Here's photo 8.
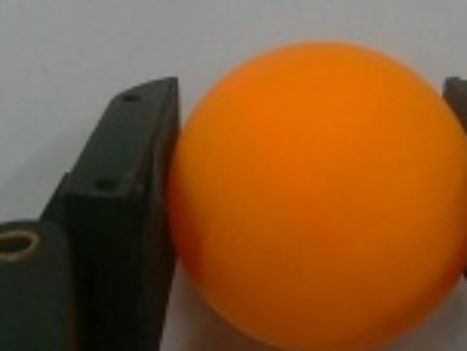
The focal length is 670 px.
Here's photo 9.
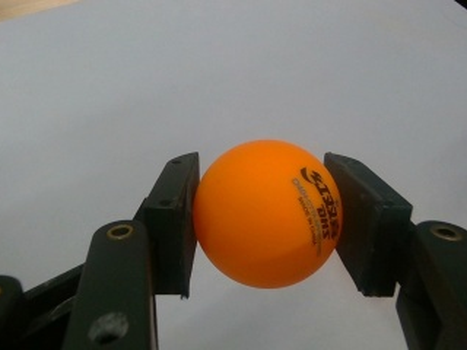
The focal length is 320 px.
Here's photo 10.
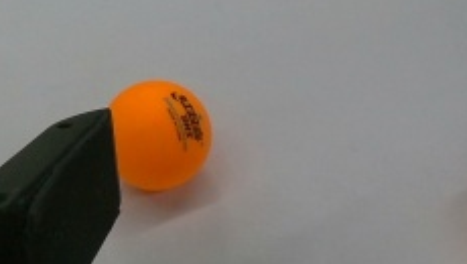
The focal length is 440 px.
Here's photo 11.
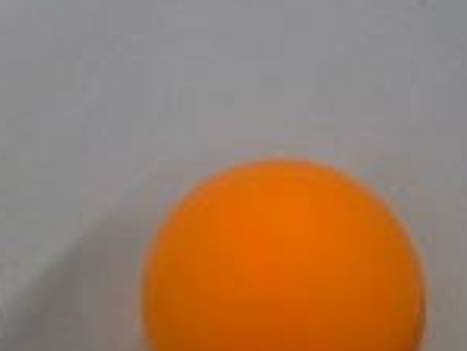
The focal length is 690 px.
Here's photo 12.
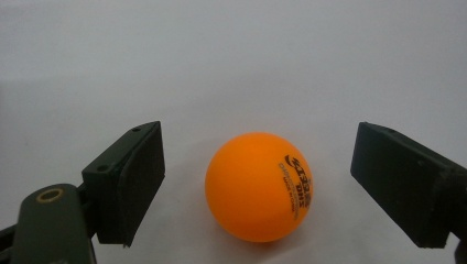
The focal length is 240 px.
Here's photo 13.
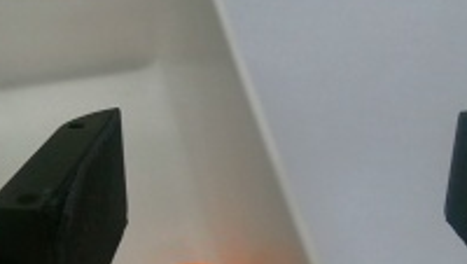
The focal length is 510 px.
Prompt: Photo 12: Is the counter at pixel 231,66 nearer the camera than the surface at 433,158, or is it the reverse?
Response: surface at 433,158

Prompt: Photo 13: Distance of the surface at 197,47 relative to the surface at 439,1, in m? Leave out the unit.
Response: 0.205

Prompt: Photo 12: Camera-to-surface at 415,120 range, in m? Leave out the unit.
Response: 0.140

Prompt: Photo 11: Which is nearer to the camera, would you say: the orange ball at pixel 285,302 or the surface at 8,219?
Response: orange ball at pixel 285,302

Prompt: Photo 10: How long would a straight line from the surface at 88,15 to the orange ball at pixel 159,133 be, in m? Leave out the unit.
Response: 0.129

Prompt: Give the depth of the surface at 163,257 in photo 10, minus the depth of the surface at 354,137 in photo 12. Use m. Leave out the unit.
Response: 0.025

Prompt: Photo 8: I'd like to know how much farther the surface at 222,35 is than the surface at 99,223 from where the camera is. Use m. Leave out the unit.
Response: 0.055

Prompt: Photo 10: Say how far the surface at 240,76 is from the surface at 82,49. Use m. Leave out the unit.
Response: 0.081

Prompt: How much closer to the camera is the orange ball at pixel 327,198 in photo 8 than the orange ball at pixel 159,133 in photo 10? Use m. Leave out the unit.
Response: 0.074

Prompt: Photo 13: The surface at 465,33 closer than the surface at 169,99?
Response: No

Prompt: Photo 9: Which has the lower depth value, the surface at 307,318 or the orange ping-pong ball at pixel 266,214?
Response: orange ping-pong ball at pixel 266,214

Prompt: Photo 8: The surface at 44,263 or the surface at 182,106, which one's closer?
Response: surface at 44,263

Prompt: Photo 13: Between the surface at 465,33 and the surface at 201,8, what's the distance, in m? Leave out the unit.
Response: 0.208

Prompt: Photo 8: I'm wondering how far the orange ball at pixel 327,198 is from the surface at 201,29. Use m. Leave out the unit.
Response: 0.067

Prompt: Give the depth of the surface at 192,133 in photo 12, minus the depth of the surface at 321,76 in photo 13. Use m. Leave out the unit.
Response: -0.155

